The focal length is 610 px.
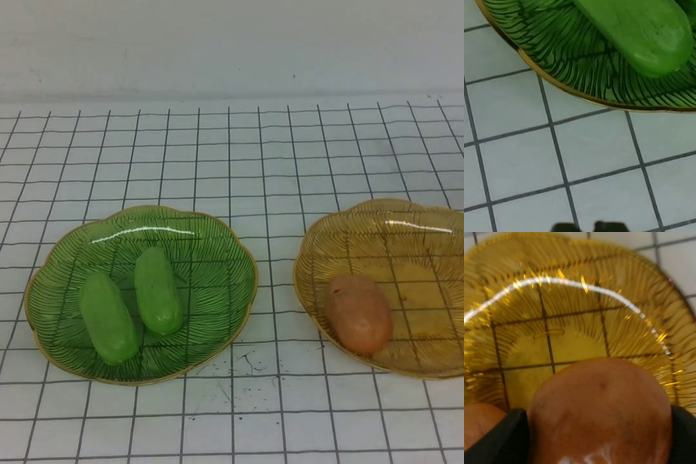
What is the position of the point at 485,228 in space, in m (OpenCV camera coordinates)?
(-0.055, 0.066, 0.355)

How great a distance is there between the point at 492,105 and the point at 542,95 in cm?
3.2

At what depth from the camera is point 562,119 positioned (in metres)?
0.377

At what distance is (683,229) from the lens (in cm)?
35.3

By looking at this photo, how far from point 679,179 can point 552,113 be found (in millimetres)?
87

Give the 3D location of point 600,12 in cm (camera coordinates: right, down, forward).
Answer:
(1.2, -6.1, 35.8)

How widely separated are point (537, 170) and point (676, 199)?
8.5cm

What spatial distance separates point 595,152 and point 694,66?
84mm

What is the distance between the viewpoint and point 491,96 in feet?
1.255

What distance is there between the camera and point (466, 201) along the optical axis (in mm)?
360

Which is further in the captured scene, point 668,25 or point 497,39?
point 497,39

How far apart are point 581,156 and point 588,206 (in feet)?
0.101

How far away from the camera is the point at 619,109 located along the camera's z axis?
1.124 feet

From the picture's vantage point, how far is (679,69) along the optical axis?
36.0cm

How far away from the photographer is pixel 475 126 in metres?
0.376

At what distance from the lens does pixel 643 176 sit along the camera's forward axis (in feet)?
1.195

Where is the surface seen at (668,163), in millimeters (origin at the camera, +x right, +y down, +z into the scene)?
(54, 29, 367)

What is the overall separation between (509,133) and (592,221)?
2.93 inches

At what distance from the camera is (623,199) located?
360mm

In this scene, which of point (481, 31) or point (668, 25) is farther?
point (481, 31)
